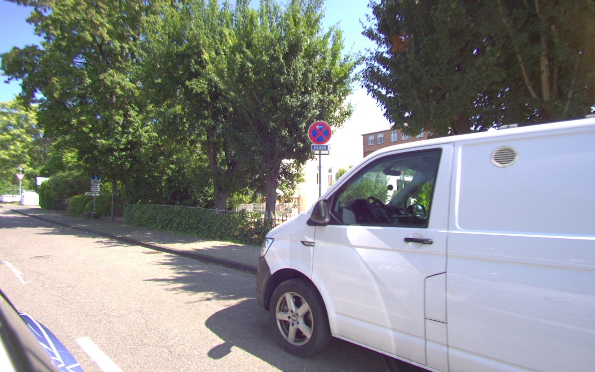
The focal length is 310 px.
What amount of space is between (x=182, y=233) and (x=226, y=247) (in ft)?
8.73

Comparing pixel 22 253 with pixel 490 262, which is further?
pixel 22 253

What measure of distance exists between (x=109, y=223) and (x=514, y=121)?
64.3 feet

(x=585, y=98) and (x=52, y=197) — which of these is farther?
(x=52, y=197)

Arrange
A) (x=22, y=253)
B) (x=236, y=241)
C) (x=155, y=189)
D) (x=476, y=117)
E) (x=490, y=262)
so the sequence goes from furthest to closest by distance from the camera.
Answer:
(x=155, y=189) > (x=22, y=253) > (x=236, y=241) > (x=476, y=117) > (x=490, y=262)

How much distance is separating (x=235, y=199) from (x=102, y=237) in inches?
290

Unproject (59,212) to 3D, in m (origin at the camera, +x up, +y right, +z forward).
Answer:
(-2.32, -20.31, 26.92)

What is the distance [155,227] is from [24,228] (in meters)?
13.9

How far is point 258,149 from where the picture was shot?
1012 centimetres

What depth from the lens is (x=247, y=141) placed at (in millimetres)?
10898

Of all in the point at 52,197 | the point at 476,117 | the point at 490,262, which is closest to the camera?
the point at 490,262

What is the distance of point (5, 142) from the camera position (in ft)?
128

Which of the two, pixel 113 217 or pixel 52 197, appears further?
pixel 52 197

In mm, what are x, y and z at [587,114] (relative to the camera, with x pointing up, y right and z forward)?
(945, 4087, 4287)

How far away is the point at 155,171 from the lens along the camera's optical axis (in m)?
16.1

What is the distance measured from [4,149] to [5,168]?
11.4 feet

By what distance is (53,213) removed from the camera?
26.6 metres

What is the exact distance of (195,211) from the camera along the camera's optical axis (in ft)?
58.6

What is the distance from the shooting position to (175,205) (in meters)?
17.8

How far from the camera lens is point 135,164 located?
1525 centimetres

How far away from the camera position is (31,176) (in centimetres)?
4085

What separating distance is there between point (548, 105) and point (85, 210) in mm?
23527

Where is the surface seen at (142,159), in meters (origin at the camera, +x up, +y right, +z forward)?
(1.19, -7.24, 14.82)
